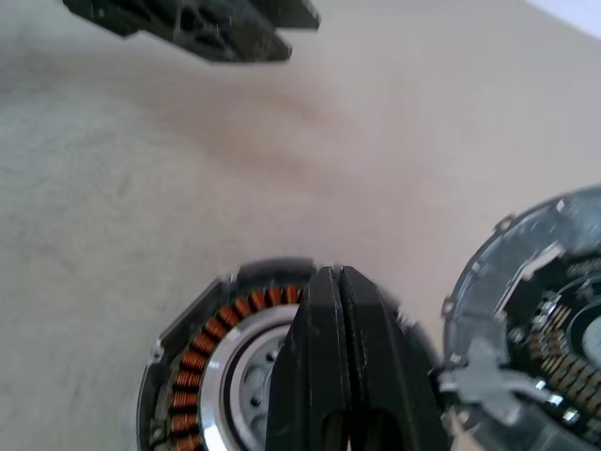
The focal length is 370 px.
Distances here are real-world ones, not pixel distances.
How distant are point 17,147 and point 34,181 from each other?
0.032 metres

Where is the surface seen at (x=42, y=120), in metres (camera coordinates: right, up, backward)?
(-0.150, 0.063, -0.219)

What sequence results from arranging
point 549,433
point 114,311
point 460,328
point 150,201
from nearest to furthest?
point 549,433, point 460,328, point 114,311, point 150,201

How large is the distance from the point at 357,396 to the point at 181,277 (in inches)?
4.61

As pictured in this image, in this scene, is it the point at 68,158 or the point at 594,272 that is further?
the point at 68,158

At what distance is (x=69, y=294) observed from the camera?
0.490 ft

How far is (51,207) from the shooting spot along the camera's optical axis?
17.8cm

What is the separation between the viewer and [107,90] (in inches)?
9.60

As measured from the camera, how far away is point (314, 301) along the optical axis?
77mm

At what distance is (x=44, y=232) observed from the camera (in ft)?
0.551

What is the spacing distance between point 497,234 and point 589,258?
1.01 inches

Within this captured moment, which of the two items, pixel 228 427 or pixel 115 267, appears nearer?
pixel 228 427

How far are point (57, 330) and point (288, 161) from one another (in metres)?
0.134

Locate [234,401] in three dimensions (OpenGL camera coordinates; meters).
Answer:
(-0.017, -0.051, -0.107)

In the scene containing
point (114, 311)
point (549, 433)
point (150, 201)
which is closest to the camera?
point (549, 433)

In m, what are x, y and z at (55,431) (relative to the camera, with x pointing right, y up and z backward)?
(-0.076, -0.066, -0.118)

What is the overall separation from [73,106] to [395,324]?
242mm

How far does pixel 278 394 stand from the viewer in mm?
63

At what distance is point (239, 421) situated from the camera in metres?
0.104

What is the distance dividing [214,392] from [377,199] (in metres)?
0.128

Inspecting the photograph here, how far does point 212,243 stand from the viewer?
6.94 inches

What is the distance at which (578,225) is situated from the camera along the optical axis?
4.29 inches

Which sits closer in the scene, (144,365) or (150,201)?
(144,365)
